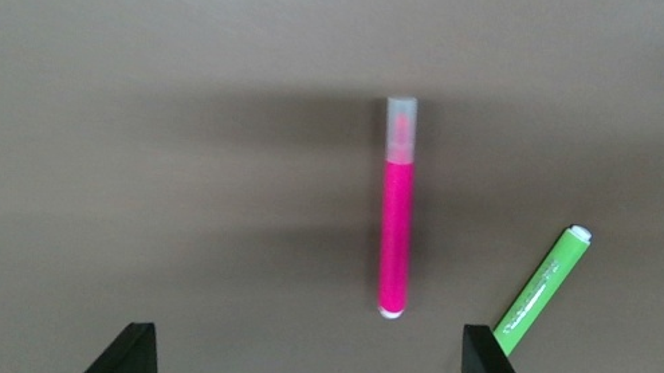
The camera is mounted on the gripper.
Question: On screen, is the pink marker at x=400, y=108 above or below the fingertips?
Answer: above

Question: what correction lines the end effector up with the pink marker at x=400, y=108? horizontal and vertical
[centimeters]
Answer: 4.1 cm right; 6.9 cm up

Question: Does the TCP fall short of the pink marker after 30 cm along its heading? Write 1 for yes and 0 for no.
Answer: 0

